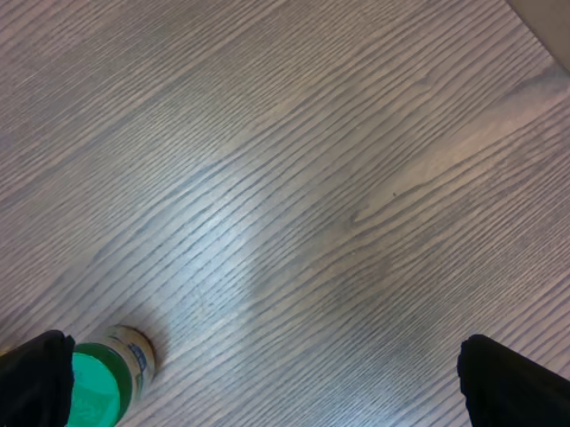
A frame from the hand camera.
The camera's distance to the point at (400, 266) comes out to 36 centimeters.
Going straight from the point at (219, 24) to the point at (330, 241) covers 23 centimeters.
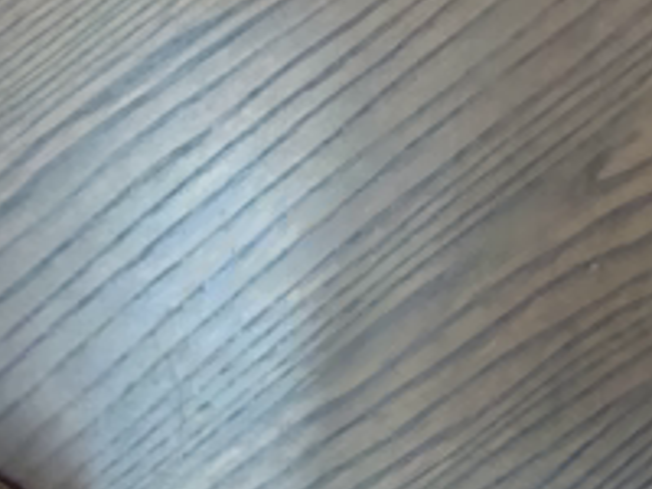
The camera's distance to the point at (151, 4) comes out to 36 centimeters.
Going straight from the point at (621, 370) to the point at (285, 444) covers 12 centimeters.
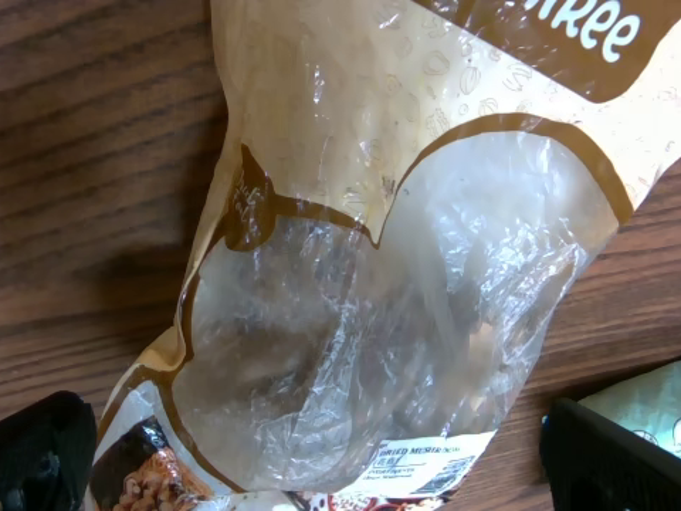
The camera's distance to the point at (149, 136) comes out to 12 centimeters.
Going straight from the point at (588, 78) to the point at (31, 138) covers 14 centimeters.
